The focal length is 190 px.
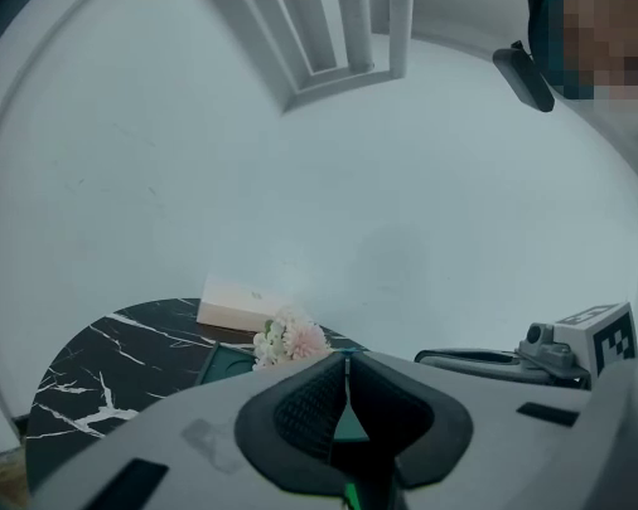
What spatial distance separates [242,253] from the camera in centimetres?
84.6

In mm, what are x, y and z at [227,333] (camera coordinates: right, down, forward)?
(-219, 182, 415)

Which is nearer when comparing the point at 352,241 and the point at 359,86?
the point at 352,241

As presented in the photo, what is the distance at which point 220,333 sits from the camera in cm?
40.0

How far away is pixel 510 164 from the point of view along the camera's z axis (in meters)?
0.550

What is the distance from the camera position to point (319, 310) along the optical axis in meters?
0.722

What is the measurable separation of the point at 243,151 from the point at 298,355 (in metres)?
0.888

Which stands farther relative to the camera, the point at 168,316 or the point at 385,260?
the point at 385,260

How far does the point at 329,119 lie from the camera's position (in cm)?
82.1

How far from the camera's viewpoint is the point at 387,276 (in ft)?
2.180

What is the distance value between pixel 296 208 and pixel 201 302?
0.535 m

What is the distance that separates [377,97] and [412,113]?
20.4cm

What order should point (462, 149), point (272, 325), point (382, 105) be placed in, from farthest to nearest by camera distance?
point (382, 105)
point (462, 149)
point (272, 325)

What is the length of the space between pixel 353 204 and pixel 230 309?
0.568 m

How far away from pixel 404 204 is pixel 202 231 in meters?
0.840

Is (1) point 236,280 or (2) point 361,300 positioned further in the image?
(1) point 236,280

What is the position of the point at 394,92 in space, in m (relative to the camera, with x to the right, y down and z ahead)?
(0.353, -0.831, 0.746)

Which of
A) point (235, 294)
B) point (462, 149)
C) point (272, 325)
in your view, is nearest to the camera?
point (272, 325)

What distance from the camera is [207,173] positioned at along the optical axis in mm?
689

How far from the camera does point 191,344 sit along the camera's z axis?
320 mm

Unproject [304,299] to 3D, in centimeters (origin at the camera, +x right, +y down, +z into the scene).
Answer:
(-5.9, 17.5, 74.4)

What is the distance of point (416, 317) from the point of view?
613 mm

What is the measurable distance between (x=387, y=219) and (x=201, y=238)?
2.562ft
